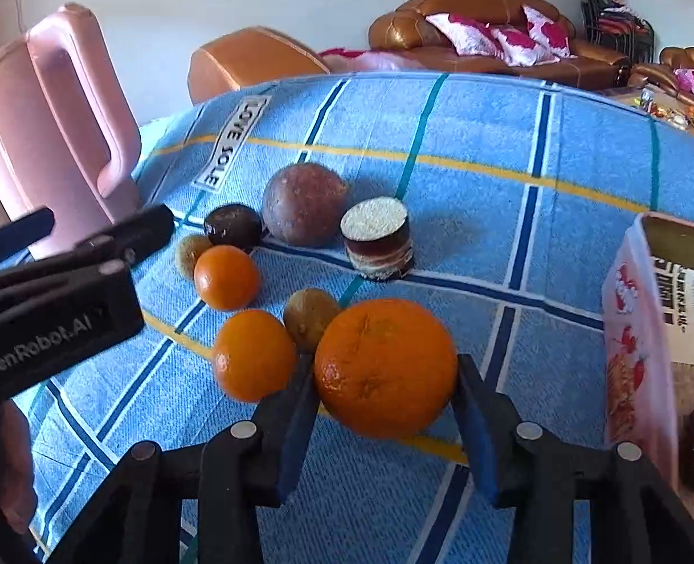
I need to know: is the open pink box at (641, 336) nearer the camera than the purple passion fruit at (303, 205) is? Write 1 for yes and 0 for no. 1
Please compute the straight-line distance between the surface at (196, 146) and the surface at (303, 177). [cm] About 17.4 cm apart.
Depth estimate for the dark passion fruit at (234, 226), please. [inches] Maybe 8.0 in.
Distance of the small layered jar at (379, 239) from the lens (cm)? Maybe 15.9 cm.
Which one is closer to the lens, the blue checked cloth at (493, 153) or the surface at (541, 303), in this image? It looks like the surface at (541, 303) is nearer.
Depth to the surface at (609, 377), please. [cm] I'd estimate 11.2 cm.
